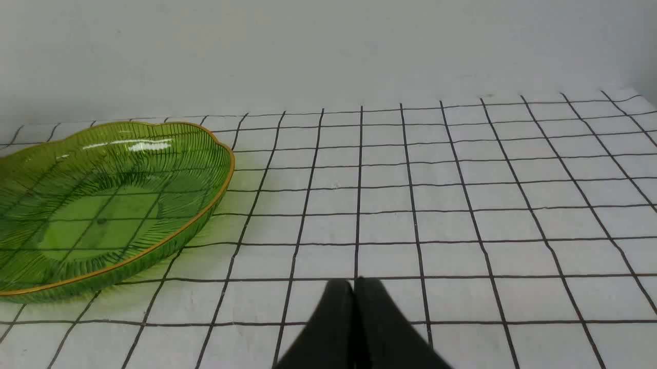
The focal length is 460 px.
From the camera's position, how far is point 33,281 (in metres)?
0.36

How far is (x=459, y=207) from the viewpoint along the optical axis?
401 millimetres

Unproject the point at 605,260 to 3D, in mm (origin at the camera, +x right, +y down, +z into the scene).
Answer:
(192, 48, 337)

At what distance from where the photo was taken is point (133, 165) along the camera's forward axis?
493 mm

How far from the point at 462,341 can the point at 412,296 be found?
1.83 inches

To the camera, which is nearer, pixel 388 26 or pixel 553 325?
pixel 553 325

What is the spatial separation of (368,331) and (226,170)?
35.8 cm

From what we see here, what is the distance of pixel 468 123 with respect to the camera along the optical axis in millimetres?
531

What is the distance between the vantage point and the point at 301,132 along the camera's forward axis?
0.54 meters

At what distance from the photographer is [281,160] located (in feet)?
1.61

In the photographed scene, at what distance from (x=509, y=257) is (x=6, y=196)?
45.0 cm

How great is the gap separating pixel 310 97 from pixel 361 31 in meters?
0.10

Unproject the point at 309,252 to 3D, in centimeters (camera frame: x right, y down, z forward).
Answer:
(-2.3, 4.7, 36.7)

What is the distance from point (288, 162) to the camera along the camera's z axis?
0.49 metres

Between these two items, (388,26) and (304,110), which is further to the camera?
(304,110)

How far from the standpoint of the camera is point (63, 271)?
369 mm

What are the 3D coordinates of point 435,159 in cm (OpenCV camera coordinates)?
(9.9, -3.4, 47.3)

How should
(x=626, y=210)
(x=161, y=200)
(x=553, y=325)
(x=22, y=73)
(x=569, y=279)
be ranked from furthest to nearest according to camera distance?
1. (x=22, y=73)
2. (x=161, y=200)
3. (x=626, y=210)
4. (x=569, y=279)
5. (x=553, y=325)

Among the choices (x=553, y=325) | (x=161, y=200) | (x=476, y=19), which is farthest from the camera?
(x=476, y=19)

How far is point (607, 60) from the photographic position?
1.805 ft

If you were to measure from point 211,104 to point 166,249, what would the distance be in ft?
0.95

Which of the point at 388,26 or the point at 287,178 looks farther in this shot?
the point at 388,26

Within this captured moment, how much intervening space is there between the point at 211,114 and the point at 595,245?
1.510ft
